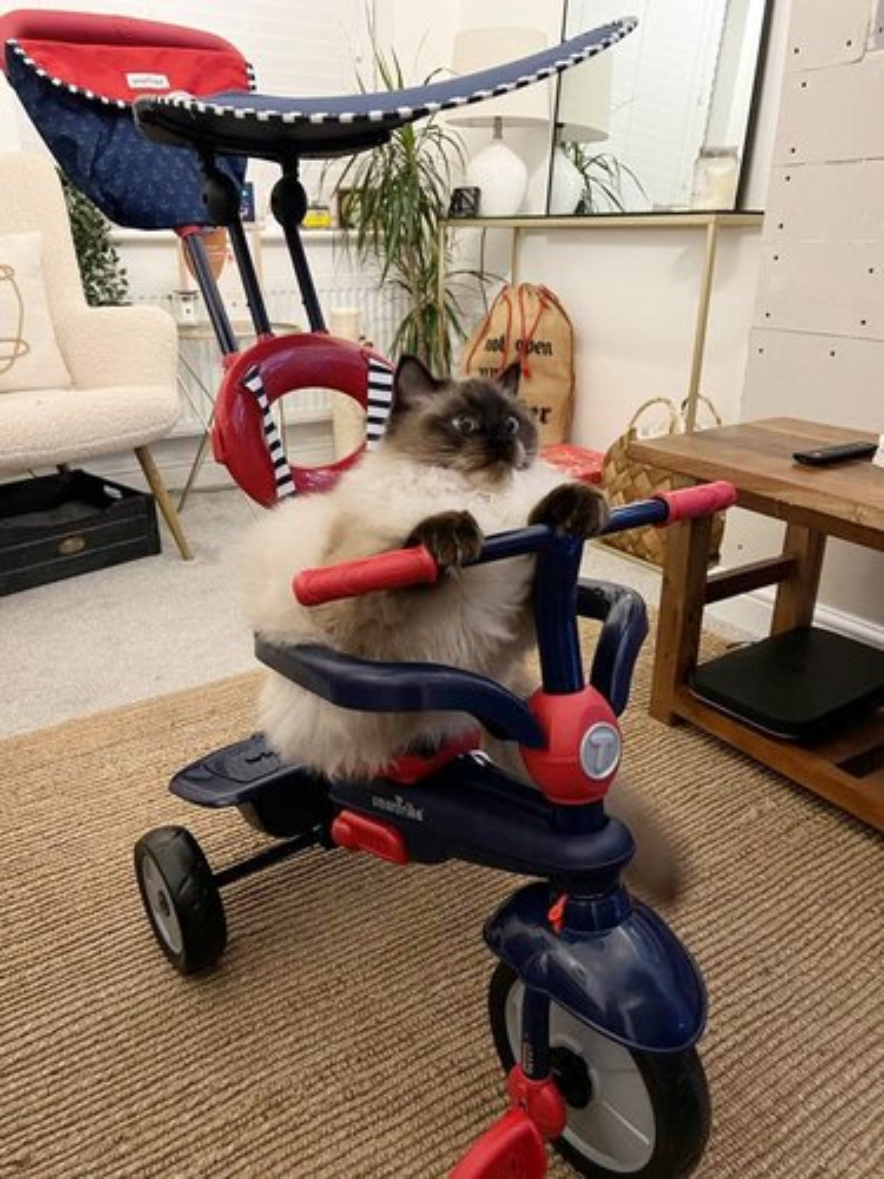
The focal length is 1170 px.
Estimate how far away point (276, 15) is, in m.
3.030
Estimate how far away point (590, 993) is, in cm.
90.4
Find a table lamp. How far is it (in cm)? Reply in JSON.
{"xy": [500, 114], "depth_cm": 278.2}
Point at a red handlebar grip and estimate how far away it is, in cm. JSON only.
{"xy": [366, 576], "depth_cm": 83.9}
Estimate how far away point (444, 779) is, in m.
1.067
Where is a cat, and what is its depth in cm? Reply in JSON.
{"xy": [392, 508], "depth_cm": 98.1}
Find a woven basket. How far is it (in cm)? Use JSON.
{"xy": [647, 484], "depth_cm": 242.1}
